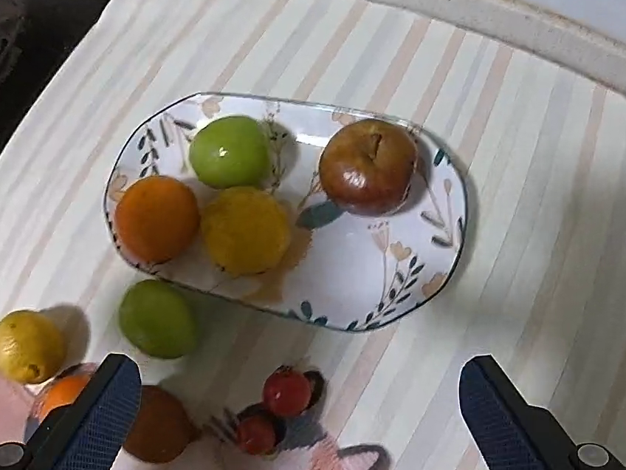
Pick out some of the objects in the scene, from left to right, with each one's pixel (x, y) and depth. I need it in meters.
orange fruit: [64, 390]; 0.283 m
green apple: [153, 315]; 0.286 m
orange fruit: [157, 217]; 0.300 m
brown round fruit: [162, 428]; 0.266 m
green apple: [229, 151]; 0.307 m
yellow lemon: [245, 230]; 0.282 m
red cherry tomato: [255, 434]; 0.279 m
red cherry tomato: [287, 392]; 0.278 m
white floral tray: [341, 270]; 0.312 m
red brown apple: [367, 167]; 0.275 m

